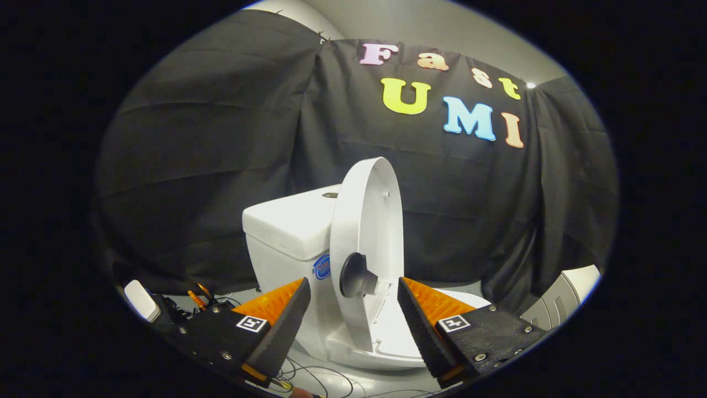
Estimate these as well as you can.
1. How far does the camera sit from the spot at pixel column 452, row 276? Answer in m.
1.038 metres
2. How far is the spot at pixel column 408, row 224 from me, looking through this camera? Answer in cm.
101.4 centimetres
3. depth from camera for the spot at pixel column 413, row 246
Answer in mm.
1035 millimetres
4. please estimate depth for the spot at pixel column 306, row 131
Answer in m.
0.940 metres
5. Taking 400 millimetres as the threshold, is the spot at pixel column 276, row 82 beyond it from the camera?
yes
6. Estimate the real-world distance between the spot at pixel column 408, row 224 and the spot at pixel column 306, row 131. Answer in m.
0.859 metres
